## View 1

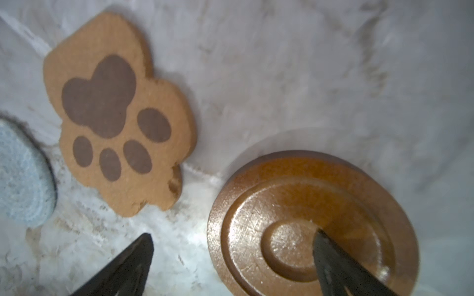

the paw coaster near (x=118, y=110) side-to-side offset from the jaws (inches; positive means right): -2.9
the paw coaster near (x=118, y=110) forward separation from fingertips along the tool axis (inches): 1.8
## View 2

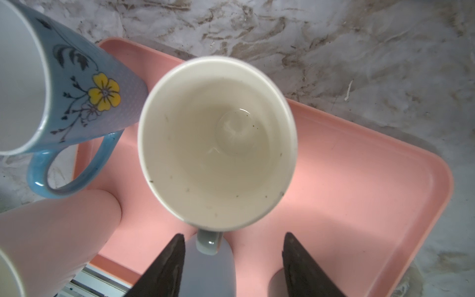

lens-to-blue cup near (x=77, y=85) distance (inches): 3.9
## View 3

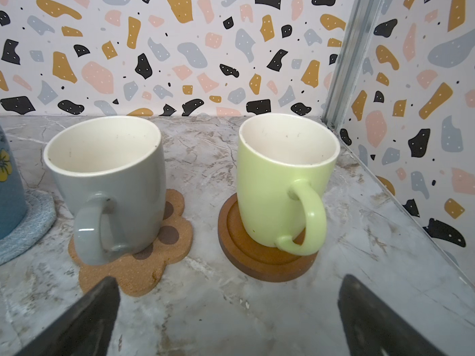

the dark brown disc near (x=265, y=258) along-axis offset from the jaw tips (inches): 3.6
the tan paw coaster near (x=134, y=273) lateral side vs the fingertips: left
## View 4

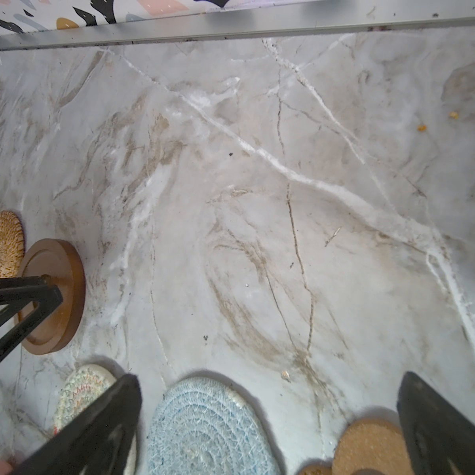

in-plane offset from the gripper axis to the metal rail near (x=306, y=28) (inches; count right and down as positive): [1.2, -5.0]
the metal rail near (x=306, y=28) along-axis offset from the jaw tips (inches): 7.0
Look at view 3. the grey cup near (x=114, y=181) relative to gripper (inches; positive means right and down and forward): [-2.9, -0.3, 2.6]
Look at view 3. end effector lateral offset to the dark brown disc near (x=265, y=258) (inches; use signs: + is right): 1.4
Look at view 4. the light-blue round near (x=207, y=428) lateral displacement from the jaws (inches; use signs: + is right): -1.6
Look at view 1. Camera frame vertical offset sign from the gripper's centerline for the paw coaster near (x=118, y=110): up
